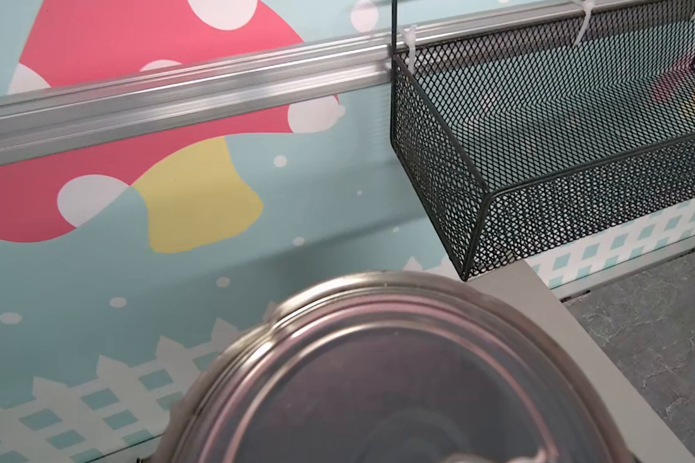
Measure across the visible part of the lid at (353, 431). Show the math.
Real span ≈ 8.4 cm
Edge pixels: (168, 432), (615, 431)
Apparent span = √((615 - 168)² + (432 - 431)²) = 447 px
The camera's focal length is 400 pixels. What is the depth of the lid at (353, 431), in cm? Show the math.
Distance = focal length × real span / apparent span = 400 × 8.4 / 447 = 7.5 cm
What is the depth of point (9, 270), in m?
0.340
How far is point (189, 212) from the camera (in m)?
0.370
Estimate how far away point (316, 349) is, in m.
0.088
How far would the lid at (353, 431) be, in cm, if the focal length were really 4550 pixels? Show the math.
Distance = focal length × real span / apparent span = 4550 × 8.4 / 447 = 85.5 cm
